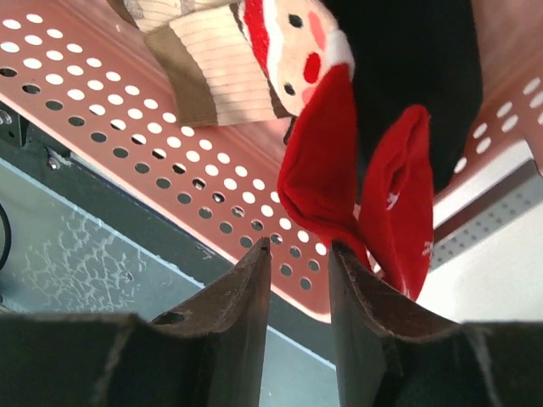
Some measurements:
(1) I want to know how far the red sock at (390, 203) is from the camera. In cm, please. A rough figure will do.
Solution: 13 cm
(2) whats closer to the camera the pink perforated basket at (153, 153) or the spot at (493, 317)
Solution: the pink perforated basket at (153, 153)
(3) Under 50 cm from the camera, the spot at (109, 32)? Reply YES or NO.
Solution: YES
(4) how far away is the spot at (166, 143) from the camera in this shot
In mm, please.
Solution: 238 mm
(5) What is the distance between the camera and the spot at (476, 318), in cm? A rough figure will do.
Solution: 28 cm
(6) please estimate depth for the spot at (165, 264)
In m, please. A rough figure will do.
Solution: 0.39 m
